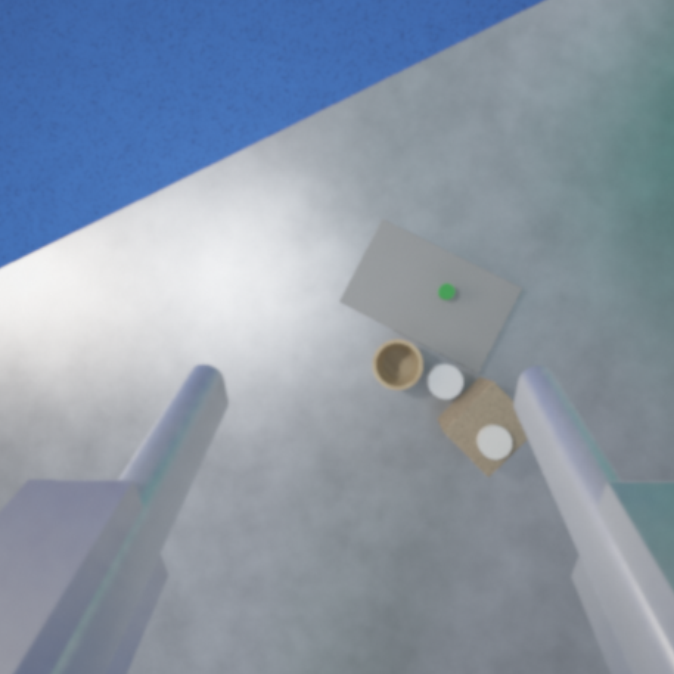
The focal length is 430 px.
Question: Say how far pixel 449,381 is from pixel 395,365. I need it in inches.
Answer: 2.4 inches

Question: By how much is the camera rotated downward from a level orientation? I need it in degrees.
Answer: 81°

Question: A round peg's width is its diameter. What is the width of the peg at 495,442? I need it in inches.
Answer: 1.1 inches

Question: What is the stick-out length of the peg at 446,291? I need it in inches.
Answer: 0.4 inches

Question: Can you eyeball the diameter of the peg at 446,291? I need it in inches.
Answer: 0.6 inches

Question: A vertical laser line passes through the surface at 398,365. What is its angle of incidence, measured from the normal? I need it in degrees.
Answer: 0°

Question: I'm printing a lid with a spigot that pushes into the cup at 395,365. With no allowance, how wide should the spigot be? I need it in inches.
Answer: 1.6 inches

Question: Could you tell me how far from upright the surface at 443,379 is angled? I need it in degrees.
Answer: 90°

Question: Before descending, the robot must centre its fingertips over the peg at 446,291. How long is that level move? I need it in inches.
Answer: 3.5 inches

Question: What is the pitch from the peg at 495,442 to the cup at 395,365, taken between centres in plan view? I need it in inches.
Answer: 4.2 inches

